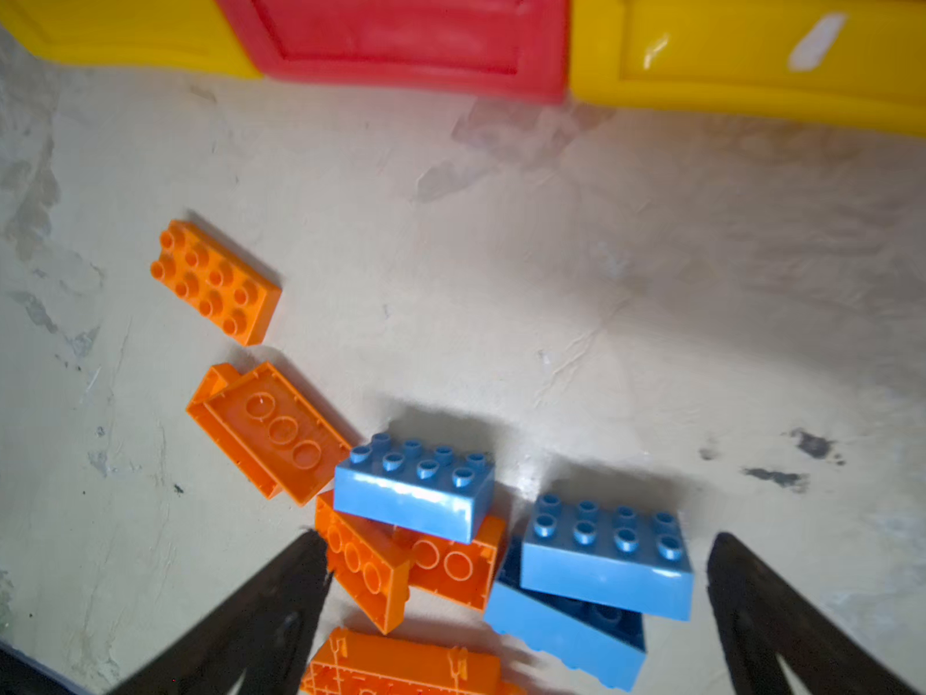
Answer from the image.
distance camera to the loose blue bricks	162mm
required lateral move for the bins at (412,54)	left
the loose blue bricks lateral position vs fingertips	left 40mm
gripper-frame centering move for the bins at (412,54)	left 33mm and up 110mm
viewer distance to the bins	132mm
